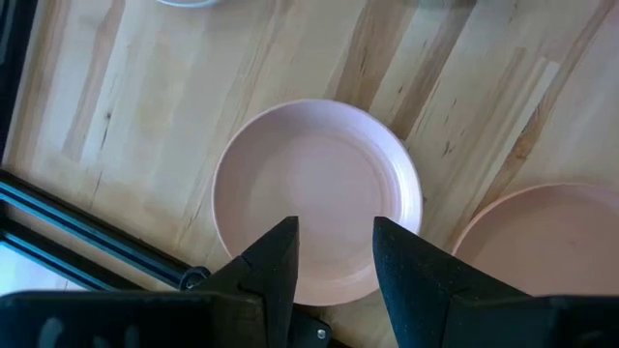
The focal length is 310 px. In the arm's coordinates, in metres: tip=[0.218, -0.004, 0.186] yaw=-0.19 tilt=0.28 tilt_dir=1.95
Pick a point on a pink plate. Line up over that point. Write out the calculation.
Pink plate: pixel (316, 165)
Spot straight below the gripper: (354, 173)
Error right in the image: about -0.038 m
Error up in the image: about 0.007 m
Image right, in the arm's axes = (cos(yaw), sin(yaw)) = (cos(-0.19), sin(-0.19)) = (0.982, -0.189)
Image up, in the arm's axes = (-sin(yaw), cos(yaw)) = (0.189, 0.982)
Move = error right * image right + error up * image up = -0.038 * (0.982, -0.189) + 0.007 * (0.189, 0.982) = (-0.036, 0.014) m
Goal = tip + move = (0.218, -0.004) + (-0.036, 0.014) = (0.182, 0.010) m
Distance to move = sqrt((-0.036)^2 + 0.014^2) = 0.039 m
Lined up before moving (within 0.02 m)? 0.039 >= 0.02, so no
